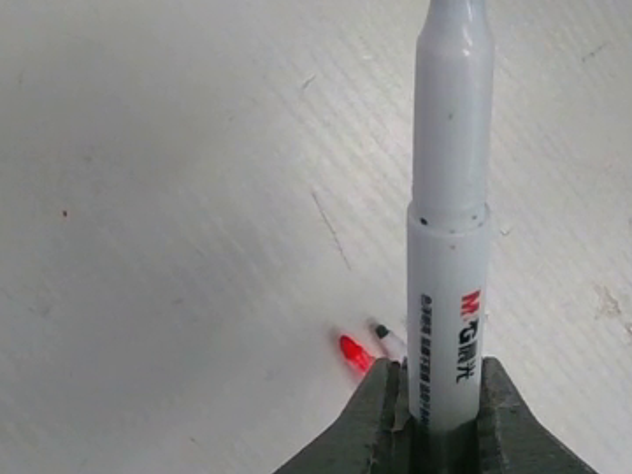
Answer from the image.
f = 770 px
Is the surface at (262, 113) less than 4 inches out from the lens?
no
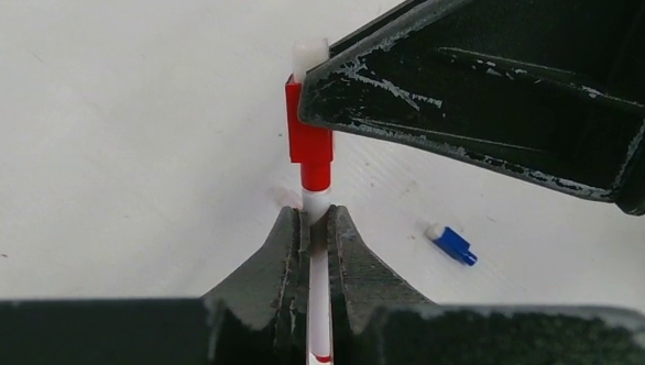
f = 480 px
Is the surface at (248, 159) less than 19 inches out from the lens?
yes
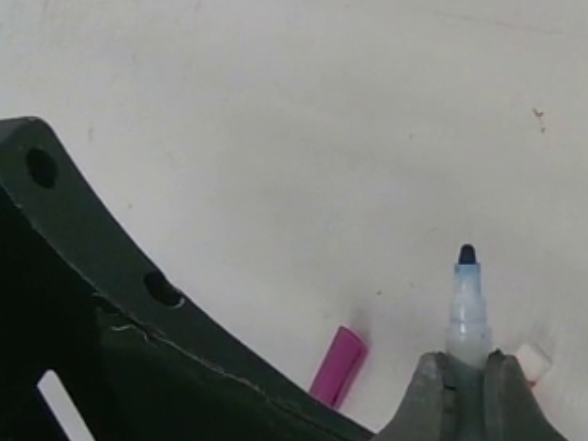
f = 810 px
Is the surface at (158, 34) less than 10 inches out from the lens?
no
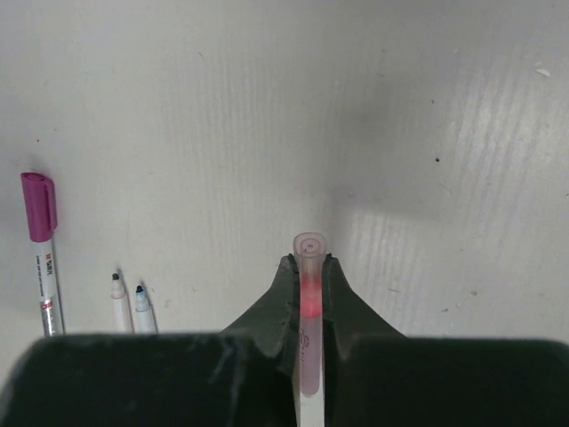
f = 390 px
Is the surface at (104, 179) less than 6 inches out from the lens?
no
